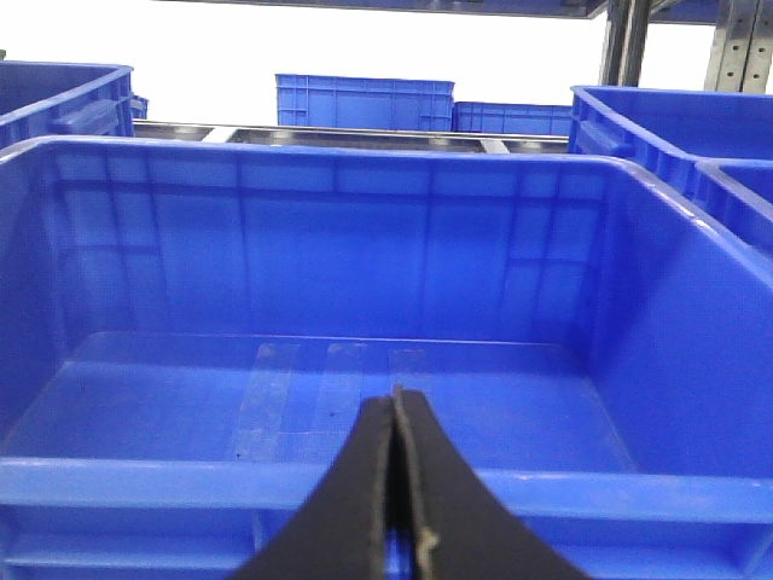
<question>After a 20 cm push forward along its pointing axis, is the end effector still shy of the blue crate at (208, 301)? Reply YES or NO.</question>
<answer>YES</answer>
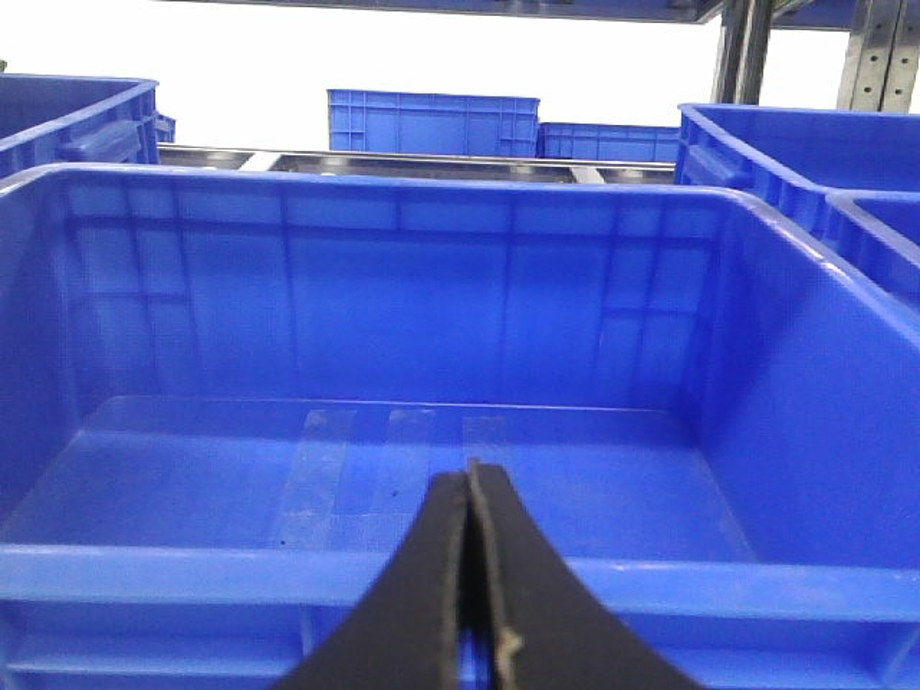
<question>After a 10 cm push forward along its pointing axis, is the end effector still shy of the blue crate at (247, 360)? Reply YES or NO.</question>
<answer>YES</answer>
